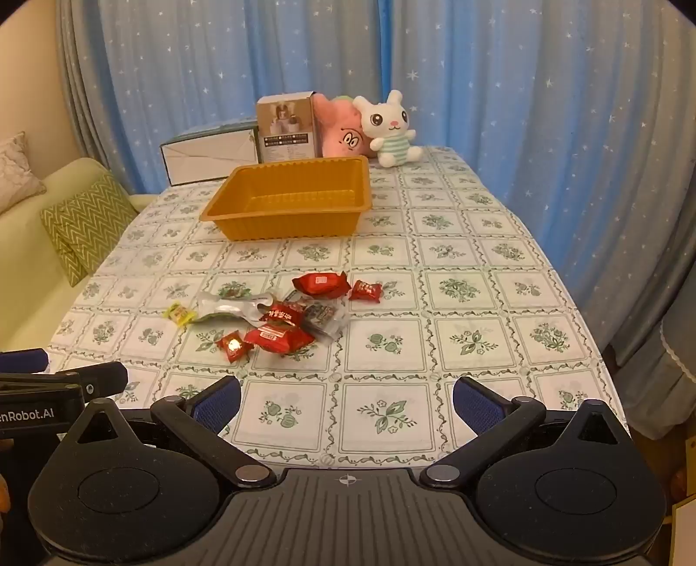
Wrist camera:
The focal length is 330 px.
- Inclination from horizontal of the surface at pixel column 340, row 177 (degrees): 81
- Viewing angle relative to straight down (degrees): 49
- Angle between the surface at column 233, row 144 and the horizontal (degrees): 87
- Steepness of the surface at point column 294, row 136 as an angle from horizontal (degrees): 89
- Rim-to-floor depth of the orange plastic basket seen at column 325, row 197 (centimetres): 6.5
